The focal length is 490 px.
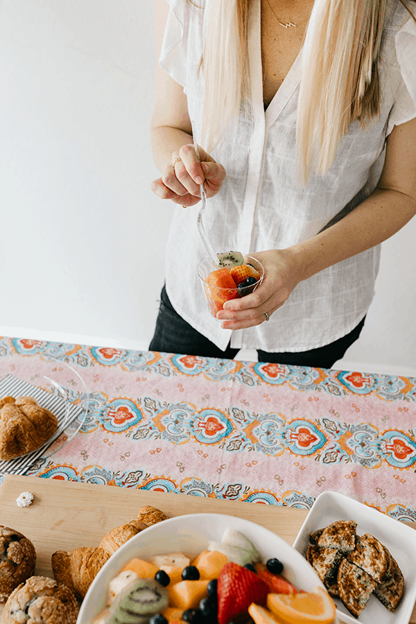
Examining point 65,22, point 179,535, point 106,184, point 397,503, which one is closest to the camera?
point 179,535

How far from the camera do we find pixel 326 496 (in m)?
0.73

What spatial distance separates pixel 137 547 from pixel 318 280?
30.7 inches

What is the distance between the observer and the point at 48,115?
166cm

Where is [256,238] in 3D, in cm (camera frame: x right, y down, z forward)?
(11, -17, 112)

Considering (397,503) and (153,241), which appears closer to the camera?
(397,503)

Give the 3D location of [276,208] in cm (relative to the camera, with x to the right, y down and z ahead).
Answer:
(15, -22, 106)

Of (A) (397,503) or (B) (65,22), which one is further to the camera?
(B) (65,22)

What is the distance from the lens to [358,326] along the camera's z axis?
1.25 meters

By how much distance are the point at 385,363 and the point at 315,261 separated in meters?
1.39

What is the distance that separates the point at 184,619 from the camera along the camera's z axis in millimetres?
449

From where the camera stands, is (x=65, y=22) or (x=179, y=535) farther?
(x=65, y=22)

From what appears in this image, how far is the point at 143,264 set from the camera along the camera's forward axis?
6.46 ft

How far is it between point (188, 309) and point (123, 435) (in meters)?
0.42

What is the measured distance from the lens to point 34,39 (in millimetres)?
1525

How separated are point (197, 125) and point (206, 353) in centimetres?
55

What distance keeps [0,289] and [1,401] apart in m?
1.38

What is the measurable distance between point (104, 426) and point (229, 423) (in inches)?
9.2

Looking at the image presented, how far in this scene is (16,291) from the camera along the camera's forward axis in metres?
2.15

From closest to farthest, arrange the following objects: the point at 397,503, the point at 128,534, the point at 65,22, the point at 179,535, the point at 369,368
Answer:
the point at 179,535 < the point at 128,534 < the point at 397,503 < the point at 65,22 < the point at 369,368

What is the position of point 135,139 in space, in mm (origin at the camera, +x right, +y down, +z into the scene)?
(-246, -587, 1671)

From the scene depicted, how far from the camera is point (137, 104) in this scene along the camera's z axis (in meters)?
1.60

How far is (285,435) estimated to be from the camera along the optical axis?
3.00 feet
